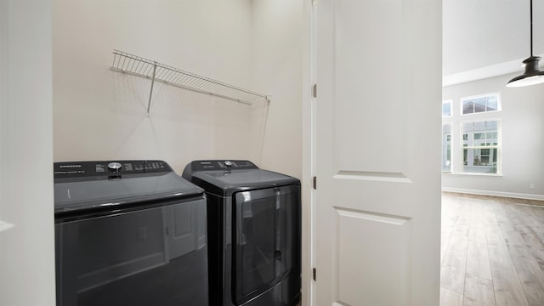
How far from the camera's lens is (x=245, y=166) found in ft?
6.29

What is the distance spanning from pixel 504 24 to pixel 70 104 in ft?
17.3

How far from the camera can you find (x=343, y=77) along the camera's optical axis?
130 cm

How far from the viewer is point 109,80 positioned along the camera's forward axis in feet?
4.58

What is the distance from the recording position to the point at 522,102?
544cm

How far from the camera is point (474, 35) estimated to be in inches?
134

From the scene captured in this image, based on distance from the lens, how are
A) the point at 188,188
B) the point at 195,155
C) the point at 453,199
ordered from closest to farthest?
the point at 188,188, the point at 195,155, the point at 453,199

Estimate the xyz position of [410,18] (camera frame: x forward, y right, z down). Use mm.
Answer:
(1072, 717, -695)

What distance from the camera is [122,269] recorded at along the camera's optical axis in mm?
786

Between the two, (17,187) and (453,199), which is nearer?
(17,187)

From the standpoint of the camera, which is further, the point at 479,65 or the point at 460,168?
the point at 460,168

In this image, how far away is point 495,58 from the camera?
4312mm

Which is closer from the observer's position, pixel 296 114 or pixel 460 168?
pixel 296 114

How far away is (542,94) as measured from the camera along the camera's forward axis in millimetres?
5184

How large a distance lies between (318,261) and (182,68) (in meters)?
1.81

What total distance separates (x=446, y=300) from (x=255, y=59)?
2.76 metres

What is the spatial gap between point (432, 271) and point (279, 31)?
209 centimetres

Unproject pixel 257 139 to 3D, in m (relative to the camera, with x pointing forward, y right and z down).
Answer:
(2.15, -0.15, -0.14)

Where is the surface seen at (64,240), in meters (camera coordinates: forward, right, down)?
(0.68, -0.68, 0.29)

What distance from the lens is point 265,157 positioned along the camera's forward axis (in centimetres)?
206

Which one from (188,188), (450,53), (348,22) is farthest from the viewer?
(450,53)

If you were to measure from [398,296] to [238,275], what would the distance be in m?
0.87

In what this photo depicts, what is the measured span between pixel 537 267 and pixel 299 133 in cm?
289
